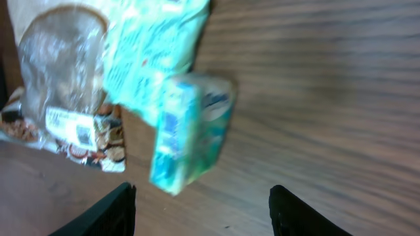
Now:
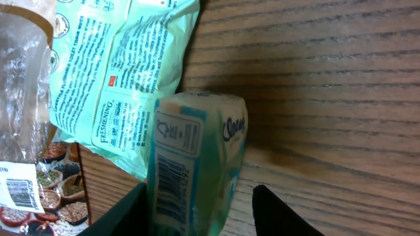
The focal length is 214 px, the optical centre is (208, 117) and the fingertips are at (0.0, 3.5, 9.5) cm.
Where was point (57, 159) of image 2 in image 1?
[106, 115]
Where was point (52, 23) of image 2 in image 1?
[105, 20]
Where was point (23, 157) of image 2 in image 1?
[86, 111]
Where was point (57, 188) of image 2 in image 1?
[105, 135]
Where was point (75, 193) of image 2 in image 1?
[116, 140]
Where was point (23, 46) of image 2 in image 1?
[87, 35]
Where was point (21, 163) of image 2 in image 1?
[84, 115]
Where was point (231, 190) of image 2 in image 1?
[216, 144]
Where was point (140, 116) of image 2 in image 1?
[161, 87]
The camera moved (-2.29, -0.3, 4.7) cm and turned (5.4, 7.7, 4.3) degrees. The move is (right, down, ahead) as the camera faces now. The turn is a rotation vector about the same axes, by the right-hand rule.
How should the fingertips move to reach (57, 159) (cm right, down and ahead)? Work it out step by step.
Match in image 1: (106, 115)
Lens distortion: small
Without the rotation = (106, 115) rotated by (-5.4, -7.7, -4.3) degrees = (68, 145)
Parallax in y = 145 − 159 = -14 px
Pixels from centre = 145 − 117 = 28 px
Depth = (focal length × move down − pixels from centre × move ahead) / parallax = (214 × (-0.3) − 28 × 4.7) / (-14) = (-64.2 − 131.6) / (-14) = -195.8 / (-14) = 14.0 cm
Right of the camera = (x − centre x) × depth / focal length = (57 − 208) × 14.0 / 214 = -9.9 cm
Down from the camera = (y − centre y) × depth / focal length = (159 − 117) × 14.0 / 214 = 2.7 cm
Offset = (right, down, depth) − fingertips = (-9.9, 2.7, 14.0) − (0.0, 3.5, 9.5) = (-9.9, -0.8, 4.5) cm
Is that point where the fingertips would close? no
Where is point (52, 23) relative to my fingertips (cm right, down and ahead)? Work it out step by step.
Match in image 1: (105, 20)
Lens distortion: small
Without the rotation = (105, 20) rotated by (-5.4, -7.7, -4.3) degrees = (65, 46)
Parallax in y = 46 − 23 = 23 px
Pixels from centre = 46 − 117 = -71 px
Depth = (focal length × move down − pixels from centre × move ahead) / parallax = (214 × (-0.3) − (-71) × 4.7) / 23 = (-64.2 − (-333.7)) / 23 = 269.5 / 23 = 11.7 cm
Right of the camera ≈ -8.7 cm
Down from the camera ≈ -5.2 cm
Offset = (right, down, depth) − fingertips = (-8.7, -5.2, 11.7) − (0.0, 3.5, 9.5) = (-8.7, -8.7, 2.2) cm
Is that point where the fingertips would close? no
